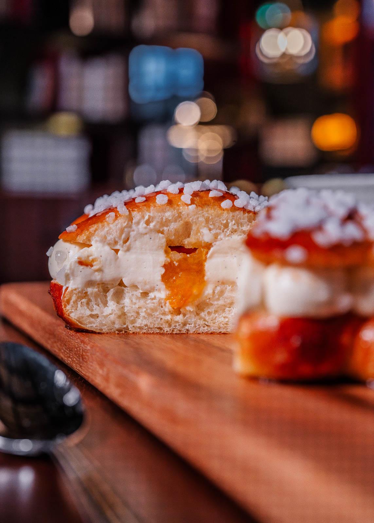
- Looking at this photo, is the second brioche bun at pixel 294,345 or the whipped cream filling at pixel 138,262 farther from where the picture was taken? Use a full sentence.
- Between the whipped cream filling at pixel 138,262 and the second brioche bun at pixel 294,345, the one that lies farther from the camera is the whipped cream filling.
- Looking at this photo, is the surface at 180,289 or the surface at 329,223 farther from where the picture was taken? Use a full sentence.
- Between the surface at 329,223 and the surface at 180,289, the one that lies farther from the camera is the surface at 180,289.
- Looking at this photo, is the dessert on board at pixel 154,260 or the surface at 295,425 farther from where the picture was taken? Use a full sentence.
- Between the surface at 295,425 and the dessert on board at pixel 154,260, the one that lies farther from the camera is the dessert on board at pixel 154,260.
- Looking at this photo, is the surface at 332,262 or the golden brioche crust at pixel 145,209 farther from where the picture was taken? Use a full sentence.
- Between the golden brioche crust at pixel 145,209 and the surface at 332,262, the one that lies farther from the camera is the golden brioche crust at pixel 145,209.
